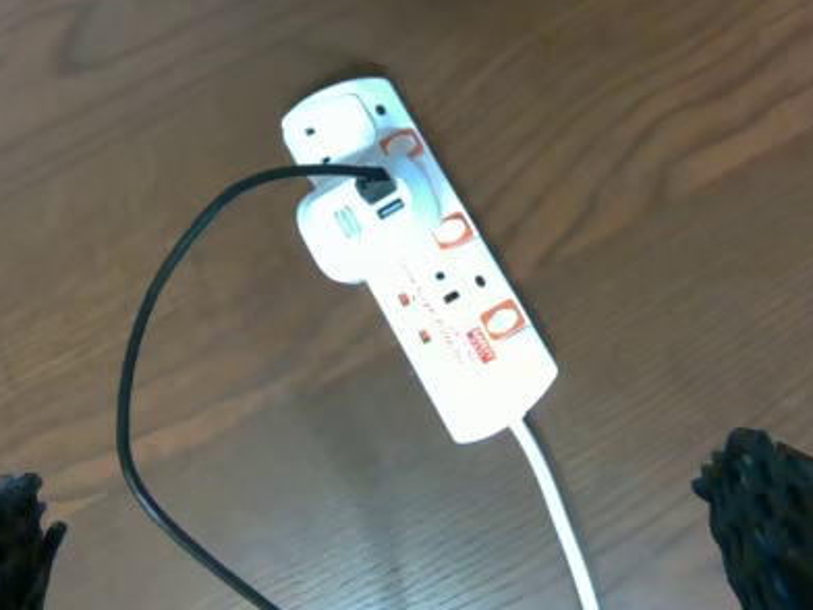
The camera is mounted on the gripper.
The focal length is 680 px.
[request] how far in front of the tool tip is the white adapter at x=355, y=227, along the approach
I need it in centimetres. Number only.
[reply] 24.0
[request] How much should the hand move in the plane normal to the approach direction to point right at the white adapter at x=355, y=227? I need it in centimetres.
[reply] 0.1 to the right and 5.0 down
